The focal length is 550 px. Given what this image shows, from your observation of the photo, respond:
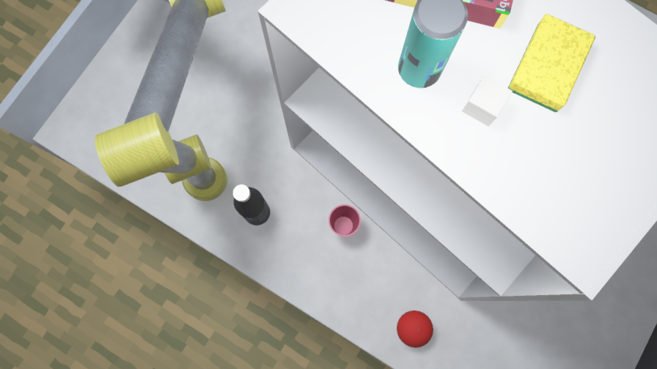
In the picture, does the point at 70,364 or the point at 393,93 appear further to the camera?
the point at 70,364

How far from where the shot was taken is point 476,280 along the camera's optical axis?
46.18 inches

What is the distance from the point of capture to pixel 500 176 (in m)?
0.639

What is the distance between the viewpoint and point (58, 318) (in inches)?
73.55

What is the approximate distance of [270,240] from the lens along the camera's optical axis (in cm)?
124.1

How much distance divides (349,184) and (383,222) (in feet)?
0.380

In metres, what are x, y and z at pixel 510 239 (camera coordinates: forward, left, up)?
(0.927, -0.305, -0.093)

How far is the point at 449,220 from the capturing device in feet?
3.063

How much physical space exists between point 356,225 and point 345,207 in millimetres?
46

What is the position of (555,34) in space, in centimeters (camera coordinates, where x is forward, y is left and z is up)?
(64.8, -26.6, 17.6)

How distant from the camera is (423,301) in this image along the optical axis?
47.75 inches

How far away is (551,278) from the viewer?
2.462 feet

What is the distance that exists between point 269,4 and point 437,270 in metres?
0.742

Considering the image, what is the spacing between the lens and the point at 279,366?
6.023ft

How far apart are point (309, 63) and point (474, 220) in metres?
0.384

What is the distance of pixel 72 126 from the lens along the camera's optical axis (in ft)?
4.254

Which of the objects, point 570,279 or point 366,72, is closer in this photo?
point 570,279

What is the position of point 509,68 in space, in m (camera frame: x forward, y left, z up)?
(0.667, -0.218, 0.140)

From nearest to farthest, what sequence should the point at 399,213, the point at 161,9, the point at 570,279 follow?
the point at 570,279 → the point at 399,213 → the point at 161,9

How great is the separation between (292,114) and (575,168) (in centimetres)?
56.8

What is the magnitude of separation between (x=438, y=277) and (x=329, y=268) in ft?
0.789

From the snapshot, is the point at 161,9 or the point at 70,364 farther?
the point at 70,364

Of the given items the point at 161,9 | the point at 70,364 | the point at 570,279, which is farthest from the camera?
the point at 70,364
